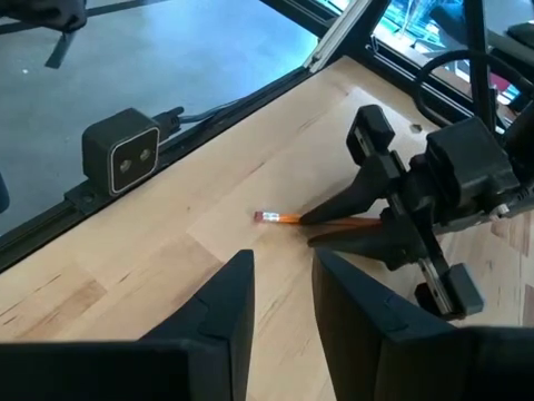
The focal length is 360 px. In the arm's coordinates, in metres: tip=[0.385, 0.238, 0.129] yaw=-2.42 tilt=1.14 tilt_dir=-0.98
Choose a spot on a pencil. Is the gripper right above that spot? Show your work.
Pencil: pixel (290, 218)
Where the gripper would land: (198, 394)
Error right in the picture ≈ 0.062 m
Error up in the picture ≈ 0.137 m
Picture right, in the arm's axes = (cos(yaw), sin(yaw)) = (cos(-2.42), sin(-2.42)) = (-0.751, -0.661)
Picture up, in the arm's axes = (-sin(yaw), cos(yaw)) = (0.661, -0.751)
Move = error right * picture right + error up * picture up = 0.062 * (-0.751, -0.661) + 0.137 * (0.661, -0.751) = (0.044, -0.144) m
Goal = tip + move = (0.385, 0.238) + (0.044, -0.144) = (0.429, 0.094) m
Distance to move = sqrt(0.044^2 + (-0.144)^2) = 0.151 m
Lined up (within 0.02 m)? 0.151 >= 0.02, so no
